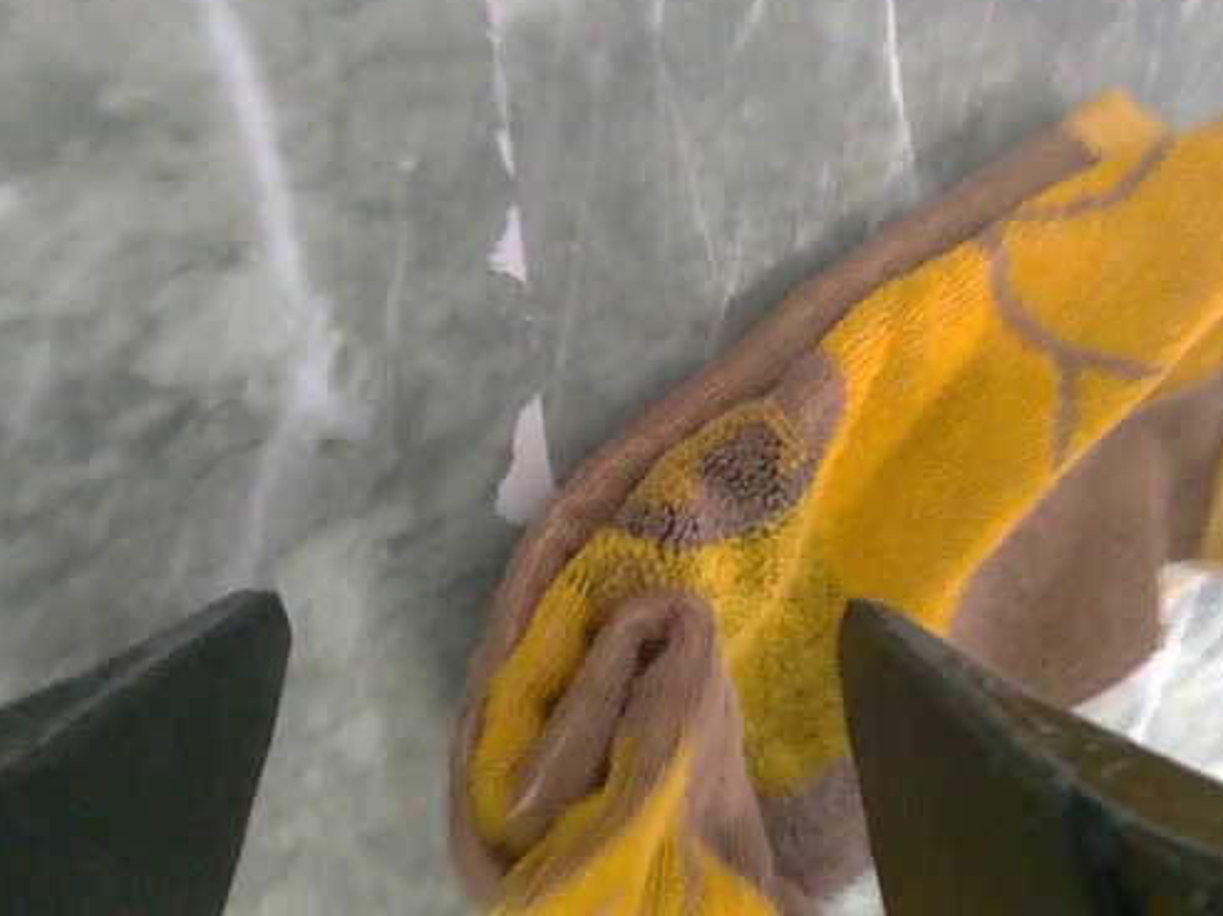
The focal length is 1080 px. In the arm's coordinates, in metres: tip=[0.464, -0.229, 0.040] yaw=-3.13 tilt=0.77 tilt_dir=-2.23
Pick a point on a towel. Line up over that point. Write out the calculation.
Towel: at (1003, 428)
Where the gripper would land: (475, 547)
Gap right in the image ≈ 0.092 m
Gap up in the image ≈ 0.014 m
Image right, in the arm's axes = (cos(yaw), sin(yaw)) = (cos(-3.13), sin(-3.13)) = (-1.000, -0.012)
Image up, in the arm's axes = (-sin(yaw), cos(yaw)) = (0.012, -1.000)
Move = gap right × image right + gap up × image up = 0.092 × (-1.000, -0.012) + 0.014 × (0.012, -1.000) = (-0.092, -0.015) m
Target = tip + move = (0.464, -0.229) + (-0.092, -0.015) = (0.372, -0.244) m
Distance to move = √((-0.092)² + (-0.015)²) = 0.093 m
Lined up to begin with (within 0.02 m)? 0.093 ≥ 0.02, so no
